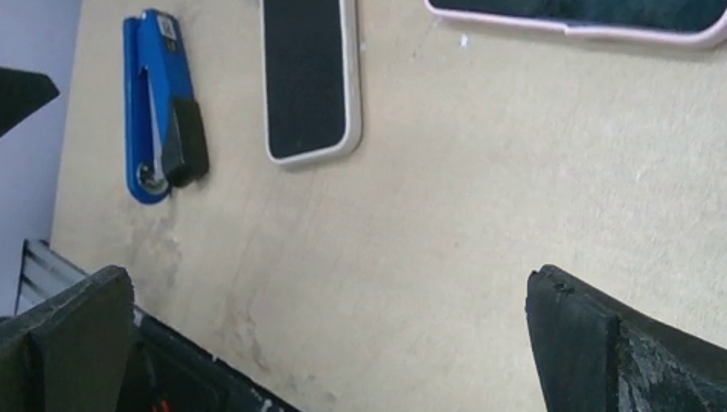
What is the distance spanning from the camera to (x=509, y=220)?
31.7 cm

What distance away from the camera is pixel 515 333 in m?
0.312

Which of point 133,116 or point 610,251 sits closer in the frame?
point 610,251

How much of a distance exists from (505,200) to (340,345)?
0.446 ft

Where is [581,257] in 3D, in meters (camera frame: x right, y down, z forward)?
(0.095, 0.022, 0.293)

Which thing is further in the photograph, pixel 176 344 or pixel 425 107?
pixel 176 344

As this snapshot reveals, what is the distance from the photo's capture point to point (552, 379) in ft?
0.439

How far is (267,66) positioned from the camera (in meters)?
0.428

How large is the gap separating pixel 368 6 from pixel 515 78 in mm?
113

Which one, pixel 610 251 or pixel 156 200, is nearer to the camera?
pixel 610 251

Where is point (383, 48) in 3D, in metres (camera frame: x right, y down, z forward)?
(0.011, -0.089, 0.377)

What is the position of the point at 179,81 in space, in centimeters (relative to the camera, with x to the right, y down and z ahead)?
(-14.0, -9.4, 49.9)

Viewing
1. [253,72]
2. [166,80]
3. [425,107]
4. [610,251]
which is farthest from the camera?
[166,80]

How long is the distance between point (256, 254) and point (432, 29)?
0.190m

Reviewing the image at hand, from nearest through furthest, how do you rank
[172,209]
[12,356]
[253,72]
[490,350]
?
[12,356], [490,350], [253,72], [172,209]

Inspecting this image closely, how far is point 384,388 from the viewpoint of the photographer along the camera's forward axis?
0.364m

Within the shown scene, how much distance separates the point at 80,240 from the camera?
63.7cm

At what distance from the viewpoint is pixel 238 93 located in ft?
1.537

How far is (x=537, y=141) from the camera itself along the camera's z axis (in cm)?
30.9

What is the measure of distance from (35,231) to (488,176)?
0.572 m

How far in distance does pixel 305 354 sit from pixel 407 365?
3.19 inches

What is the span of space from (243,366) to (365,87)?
20.8cm

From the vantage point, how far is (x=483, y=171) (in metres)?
0.328
